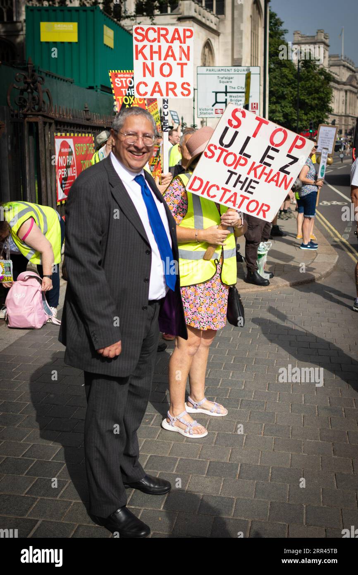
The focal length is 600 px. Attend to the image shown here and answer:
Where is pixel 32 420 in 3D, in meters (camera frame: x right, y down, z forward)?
(-1.09, 0.99, 4.50)

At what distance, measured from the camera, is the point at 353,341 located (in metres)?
6.43

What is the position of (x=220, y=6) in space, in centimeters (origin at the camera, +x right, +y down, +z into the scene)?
(369, -2467, 5309)

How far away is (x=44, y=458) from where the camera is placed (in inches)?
155

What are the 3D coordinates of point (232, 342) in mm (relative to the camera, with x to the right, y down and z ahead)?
(561, 574, 6324)

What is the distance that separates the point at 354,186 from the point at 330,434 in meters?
3.79

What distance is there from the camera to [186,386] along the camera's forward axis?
5262 millimetres

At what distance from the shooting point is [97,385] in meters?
3.05

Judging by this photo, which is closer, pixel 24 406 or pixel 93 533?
pixel 93 533

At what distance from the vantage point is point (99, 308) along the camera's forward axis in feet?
9.36

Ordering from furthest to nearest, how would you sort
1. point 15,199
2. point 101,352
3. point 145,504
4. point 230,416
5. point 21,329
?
1. point 15,199
2. point 21,329
3. point 230,416
4. point 145,504
5. point 101,352

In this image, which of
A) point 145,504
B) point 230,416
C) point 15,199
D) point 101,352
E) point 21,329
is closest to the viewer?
point 101,352

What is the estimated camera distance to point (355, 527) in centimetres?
321

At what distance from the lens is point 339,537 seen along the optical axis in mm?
3133

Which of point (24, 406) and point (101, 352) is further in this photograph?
point (24, 406)

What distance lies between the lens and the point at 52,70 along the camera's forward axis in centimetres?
2095

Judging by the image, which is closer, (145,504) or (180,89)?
(145,504)

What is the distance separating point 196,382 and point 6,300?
10.1 feet

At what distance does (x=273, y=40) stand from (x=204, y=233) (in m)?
65.8

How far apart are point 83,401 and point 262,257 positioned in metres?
4.77

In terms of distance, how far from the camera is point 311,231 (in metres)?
12.9

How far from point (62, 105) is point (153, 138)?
1157cm
